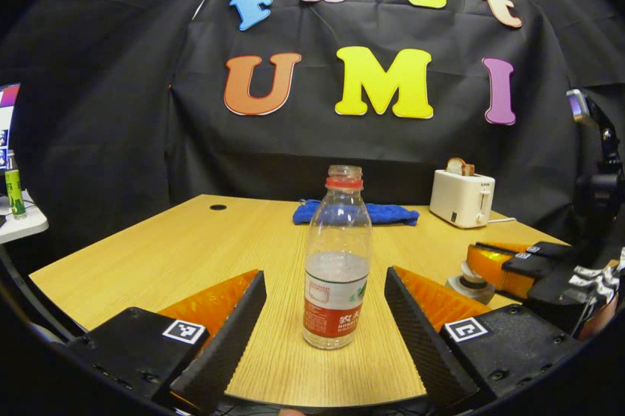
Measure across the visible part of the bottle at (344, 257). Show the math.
True size ≈ 4.8 cm
Endpoints: (304, 256), (370, 258)
Apparent size = √((370 - 304)² + (258 - 256)²) = 66 px
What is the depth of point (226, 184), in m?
0.767
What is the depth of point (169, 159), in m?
0.725
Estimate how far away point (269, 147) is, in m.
0.728
